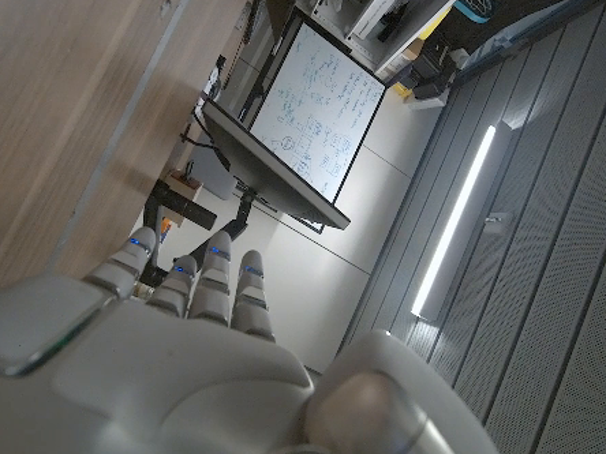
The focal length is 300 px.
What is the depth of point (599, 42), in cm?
162.3
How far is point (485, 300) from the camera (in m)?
1.590
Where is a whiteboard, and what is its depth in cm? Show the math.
Position in the image: (310, 124)
Endpoints: (269, 89), (364, 134)
Size in the image = √((364 − 269)² + (134 − 89)²) = 105 px
Physical size ≈ 76.6 cm
Distance from the camera = focal length × physical size / size in the image = 300 × 76.6 / 105 = 218.9 cm
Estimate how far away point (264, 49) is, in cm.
218.7
